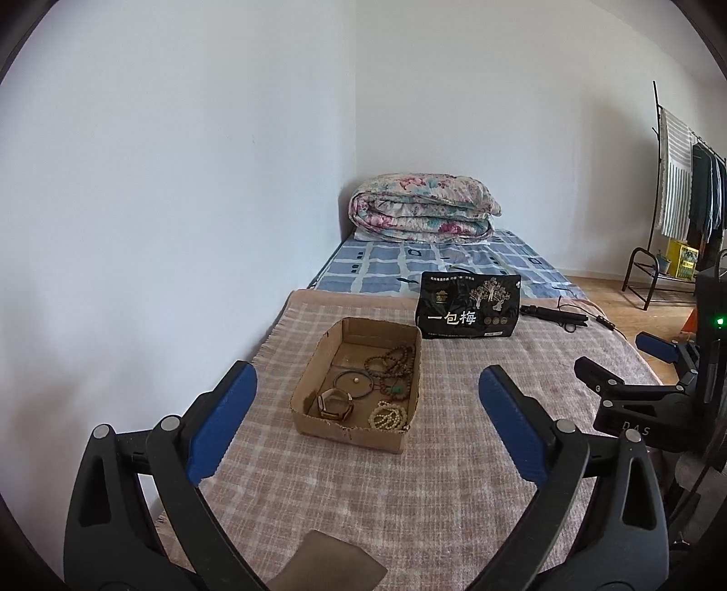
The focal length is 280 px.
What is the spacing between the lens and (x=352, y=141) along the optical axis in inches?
58.36

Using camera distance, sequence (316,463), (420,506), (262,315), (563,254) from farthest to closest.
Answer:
(563,254) → (262,315) → (316,463) → (420,506)

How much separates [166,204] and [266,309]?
379 mm

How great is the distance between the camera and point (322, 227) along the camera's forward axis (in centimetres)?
104.6

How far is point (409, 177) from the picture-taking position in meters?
1.285

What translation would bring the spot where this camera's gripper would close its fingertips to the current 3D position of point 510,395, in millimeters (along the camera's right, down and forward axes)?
(53, 5, -43)

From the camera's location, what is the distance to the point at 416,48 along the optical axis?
1.271m

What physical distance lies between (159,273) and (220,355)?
203mm

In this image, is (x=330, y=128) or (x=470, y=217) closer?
(x=330, y=128)

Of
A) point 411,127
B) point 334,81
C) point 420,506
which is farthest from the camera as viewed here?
point 411,127

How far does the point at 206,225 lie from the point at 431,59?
1.744 meters

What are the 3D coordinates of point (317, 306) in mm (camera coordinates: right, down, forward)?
(-126, 53, 738)

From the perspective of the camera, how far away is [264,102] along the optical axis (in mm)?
492

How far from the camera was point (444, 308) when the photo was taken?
58.3 cm

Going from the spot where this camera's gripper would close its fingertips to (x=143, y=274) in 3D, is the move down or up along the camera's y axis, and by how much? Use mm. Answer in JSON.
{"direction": "up", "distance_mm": 50}

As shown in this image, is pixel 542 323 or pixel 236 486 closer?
pixel 236 486

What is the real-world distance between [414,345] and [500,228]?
150.7 centimetres

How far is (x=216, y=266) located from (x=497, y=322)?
0.583 m

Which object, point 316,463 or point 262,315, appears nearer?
point 316,463

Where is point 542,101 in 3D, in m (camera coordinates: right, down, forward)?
(1.190, -1.245, 1.283)

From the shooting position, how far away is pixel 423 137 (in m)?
1.537

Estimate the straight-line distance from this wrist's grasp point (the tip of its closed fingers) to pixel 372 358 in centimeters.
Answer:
41.0

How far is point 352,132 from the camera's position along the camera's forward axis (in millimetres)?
1466

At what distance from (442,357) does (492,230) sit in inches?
38.67

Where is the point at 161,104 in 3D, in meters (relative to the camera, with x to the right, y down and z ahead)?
(-0.266, -0.238, 0.233)

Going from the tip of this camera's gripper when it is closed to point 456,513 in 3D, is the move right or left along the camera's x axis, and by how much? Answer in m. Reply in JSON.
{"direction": "right", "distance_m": 0.116}

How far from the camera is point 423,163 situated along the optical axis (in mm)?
1609
